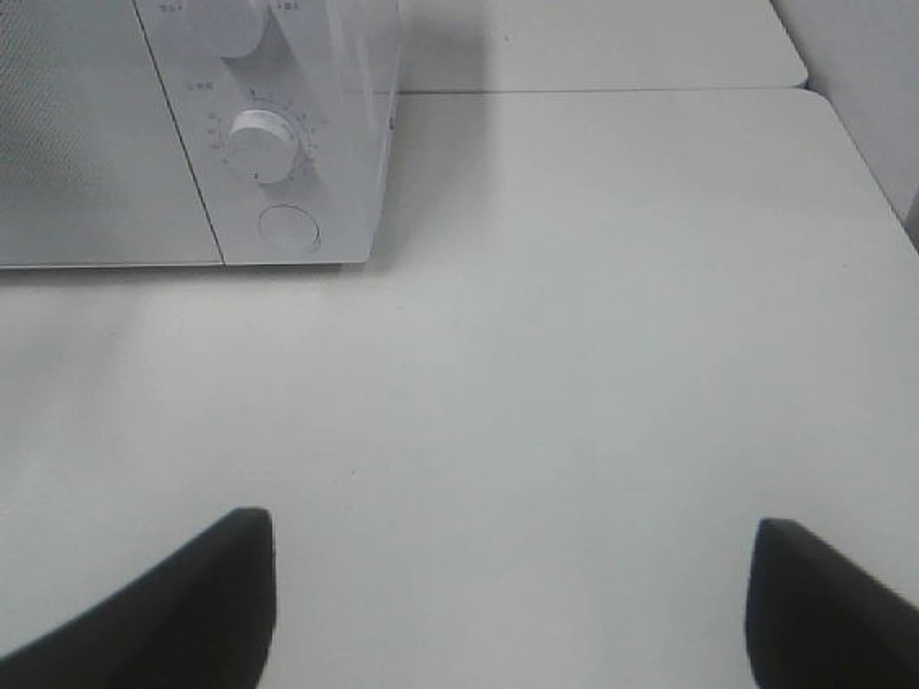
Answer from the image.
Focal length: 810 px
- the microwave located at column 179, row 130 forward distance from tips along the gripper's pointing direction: 0.360 meters
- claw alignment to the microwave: left 0.177 meters; up 0.031 meters
